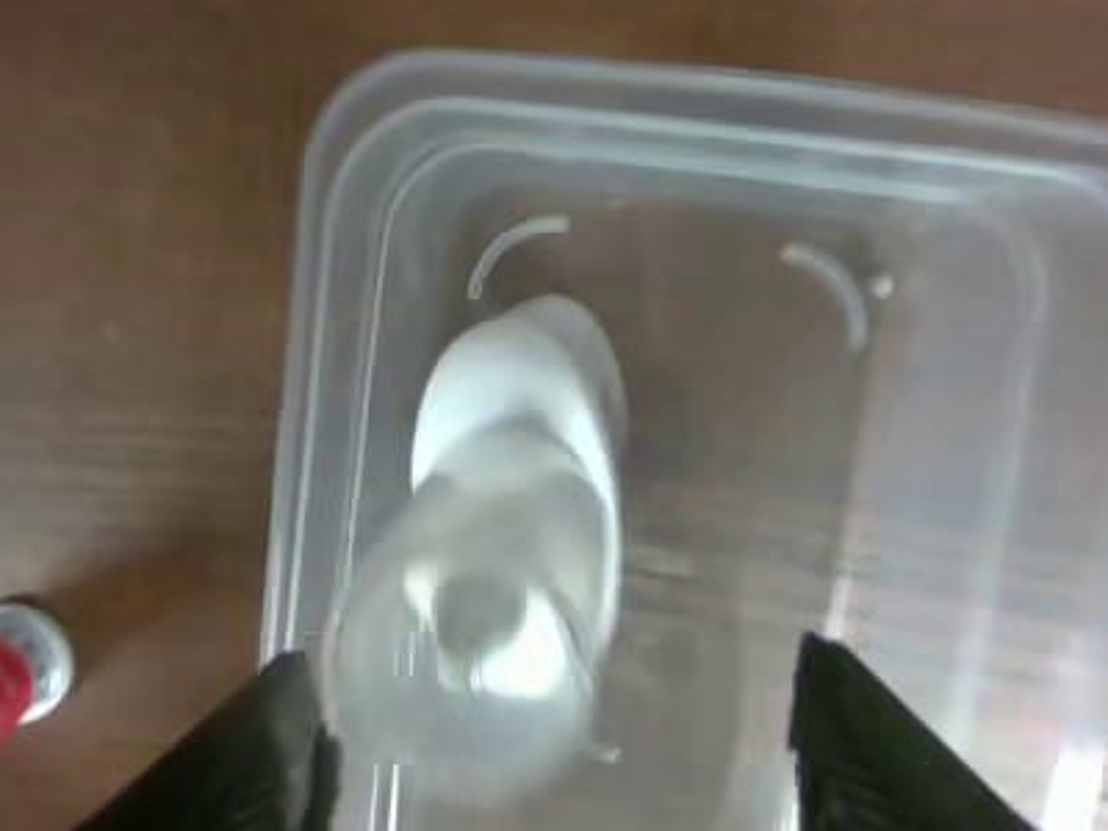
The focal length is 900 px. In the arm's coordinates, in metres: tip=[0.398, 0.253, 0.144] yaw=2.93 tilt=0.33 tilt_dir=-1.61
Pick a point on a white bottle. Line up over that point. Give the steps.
White bottle: at (436, 655)
Where the gripper would land: (517, 694)
Offset right in the image ≈ -0.008 m
Offset up in the image ≈ 0.004 m
Image right, in the arm's axes = (cos(yaw), sin(yaw)) = (cos(2.93), sin(2.93)) = (-0.978, 0.210)
Image up, in the arm's axes = (-sin(yaw), cos(yaw)) = (-0.210, -0.978)
Move = offset right × image right + offset up × image up = -0.008 × (-0.978, 0.210) + 0.004 × (-0.210, -0.978) = (0.007, -0.006) m
Target = tip + move = (0.398, 0.253) + (0.007, -0.006) = (0.405, 0.247) m
Length of the move = √(0.007² + (-0.006)²) = 0.009 m
Lined up before the move (within 0.02 m)? 0.009 < 0.02, so yes
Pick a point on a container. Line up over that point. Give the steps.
Container: at (893, 275)
Where the gripper would land: (517, 694)
Offset right in the image ≈ 0.087 m
Offset up in the image ≈ 0.046 m
Image right, in the arm's axes = (cos(yaw), sin(yaw)) = (cos(2.93), sin(2.93)) = (-0.978, 0.210)
Image up, in the arm's axes = (-sin(yaw), cos(yaw)) = (-0.210, -0.978)
Move = offset right × image right + offset up × image up = 0.087 × (-0.978, 0.210) + 0.046 × (-0.210, -0.978) = (-0.095, -0.027) m
Target = tip + move = (0.398, 0.253) + (-0.095, -0.027) = (0.303, 0.226) m
Length of the move = √((-0.095)² + (-0.027)²) = 0.099 m
Lined up before the move (within 0.02 m)? 0.099 ≥ 0.02, so no
